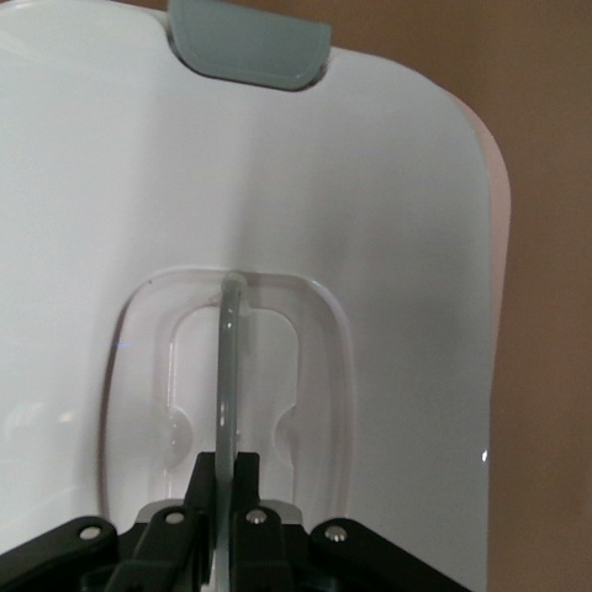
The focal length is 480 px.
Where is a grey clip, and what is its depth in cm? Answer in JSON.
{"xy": [230, 42], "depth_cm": 20.4}
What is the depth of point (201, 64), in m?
0.201
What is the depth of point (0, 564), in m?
0.098
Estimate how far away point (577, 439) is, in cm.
38.8
